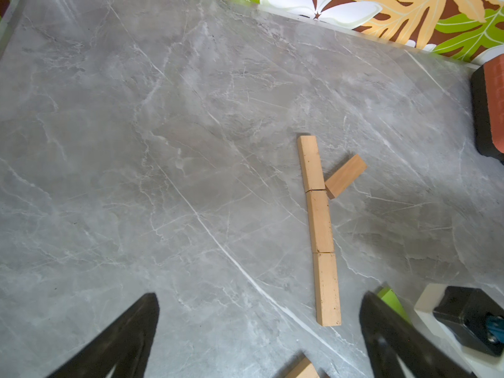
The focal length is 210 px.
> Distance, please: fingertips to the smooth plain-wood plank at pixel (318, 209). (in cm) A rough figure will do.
20 centimetres
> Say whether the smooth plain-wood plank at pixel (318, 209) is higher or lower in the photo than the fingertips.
Higher
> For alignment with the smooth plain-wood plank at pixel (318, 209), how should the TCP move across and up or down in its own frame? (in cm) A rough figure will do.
Right by 8 centimetres and down by 6 centimetres
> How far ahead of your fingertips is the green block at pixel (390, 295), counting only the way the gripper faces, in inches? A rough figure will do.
5 inches
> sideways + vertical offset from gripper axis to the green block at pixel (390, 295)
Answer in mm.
Right by 173 millimetres and down by 157 millimetres
